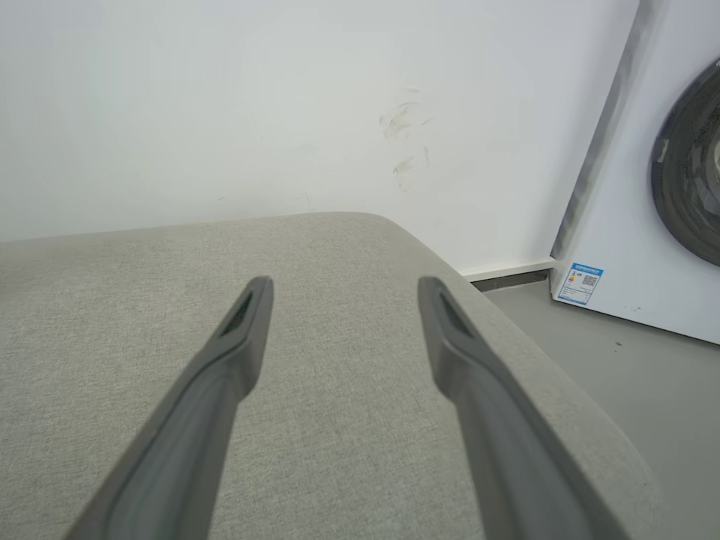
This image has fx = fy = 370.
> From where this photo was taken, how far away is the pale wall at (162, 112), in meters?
0.553
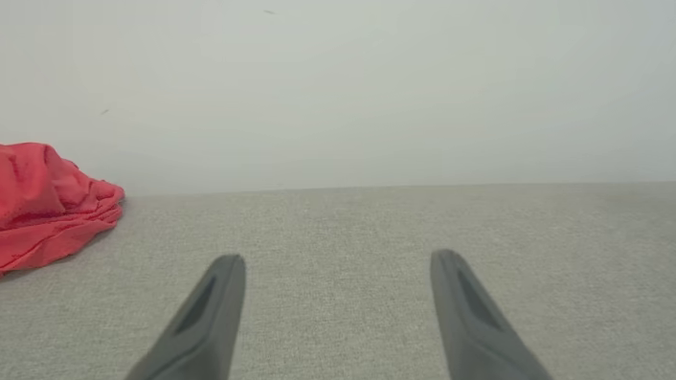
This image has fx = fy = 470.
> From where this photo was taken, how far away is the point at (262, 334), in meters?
0.275
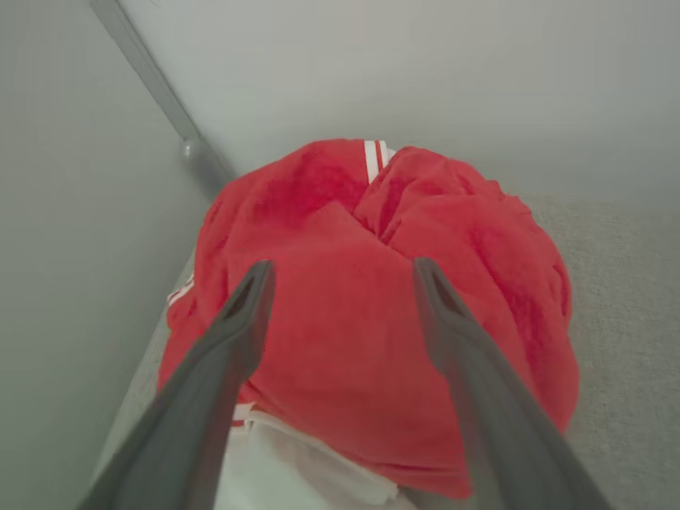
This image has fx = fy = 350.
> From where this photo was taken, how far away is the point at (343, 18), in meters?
0.311
